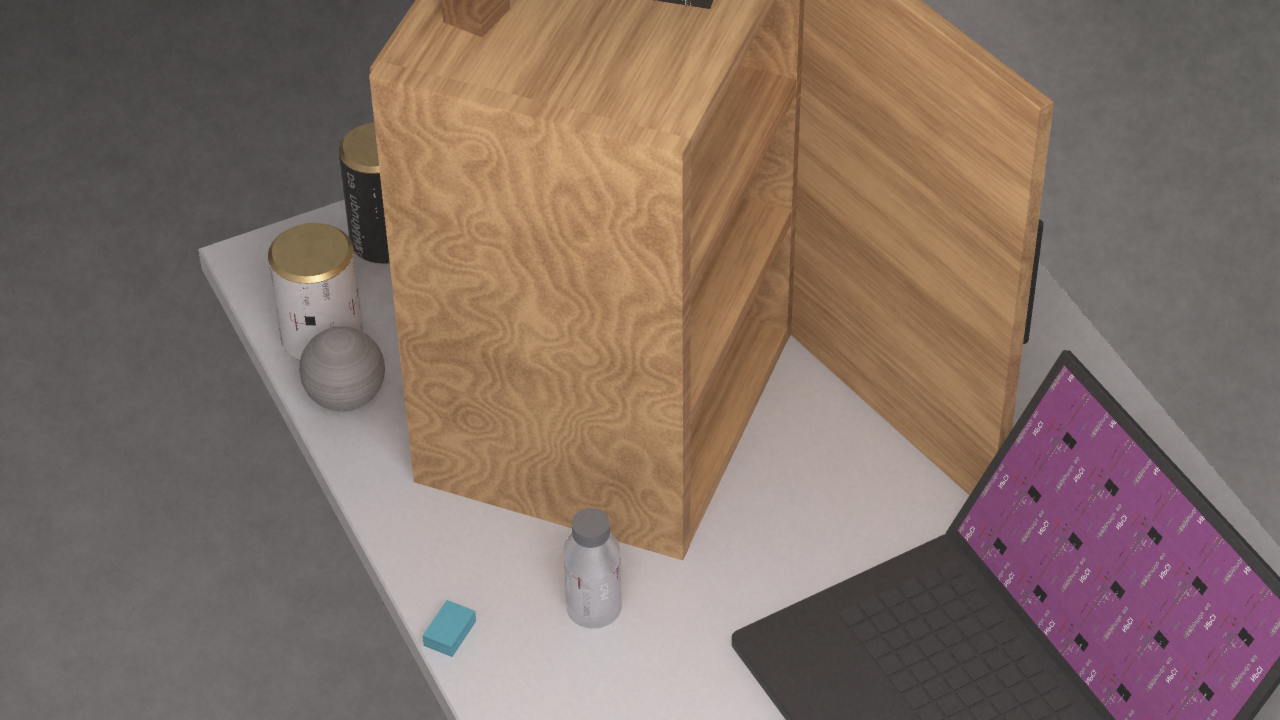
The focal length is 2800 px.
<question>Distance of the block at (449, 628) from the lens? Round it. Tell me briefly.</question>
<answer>2.3 m or so.</answer>
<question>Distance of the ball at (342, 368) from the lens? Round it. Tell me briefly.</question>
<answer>2.4 m or so.</answer>
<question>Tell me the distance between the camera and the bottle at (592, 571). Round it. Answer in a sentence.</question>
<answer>It's 2.2 m away.</answer>
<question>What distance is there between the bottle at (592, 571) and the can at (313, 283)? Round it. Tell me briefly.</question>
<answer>Roughly 0.4 m in a straight line.</answer>
